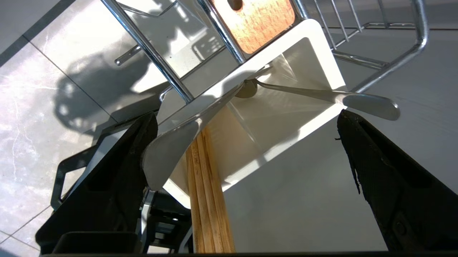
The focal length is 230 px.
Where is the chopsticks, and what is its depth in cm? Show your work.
Pixel: (207, 200)
Edges: (189, 193), (221, 189)
Apparent size = √((221 - 189)² + (193 - 189)²) = 32 px
Real size ≈ 2.6 cm
Distance from the camera = focal length × real size / apparent size = 230 × 2.6 / 32 = 18.7 cm
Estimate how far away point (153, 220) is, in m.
0.655
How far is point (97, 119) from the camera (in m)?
0.710
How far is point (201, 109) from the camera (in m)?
0.163
